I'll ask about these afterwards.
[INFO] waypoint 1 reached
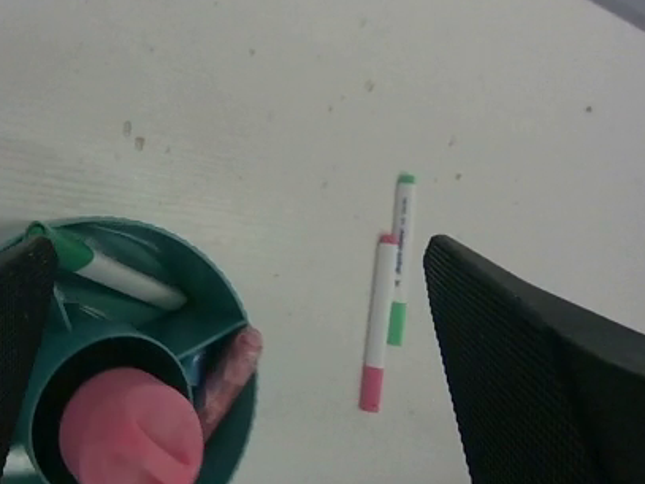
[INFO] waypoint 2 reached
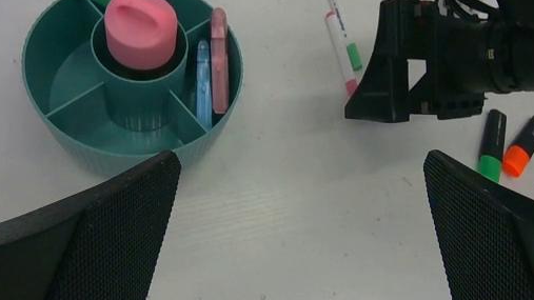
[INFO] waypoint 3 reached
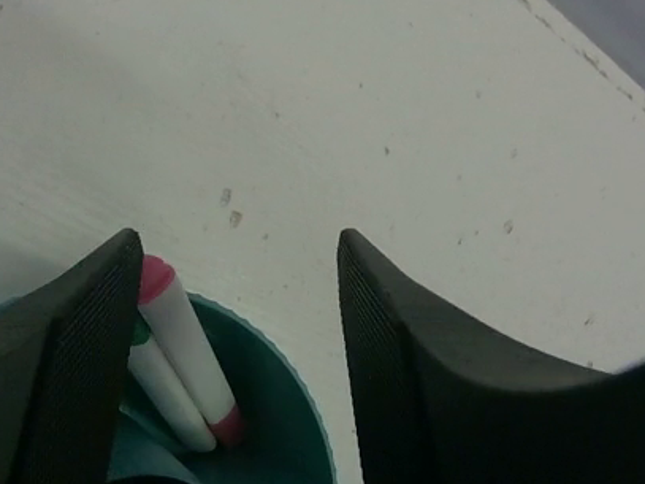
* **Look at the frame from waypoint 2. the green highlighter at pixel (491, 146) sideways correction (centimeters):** right: 21.2
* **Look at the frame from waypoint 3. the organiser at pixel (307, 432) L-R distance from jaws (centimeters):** right: 2.1
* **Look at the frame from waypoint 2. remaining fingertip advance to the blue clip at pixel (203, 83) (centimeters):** 15.0
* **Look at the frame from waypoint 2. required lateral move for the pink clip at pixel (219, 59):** left
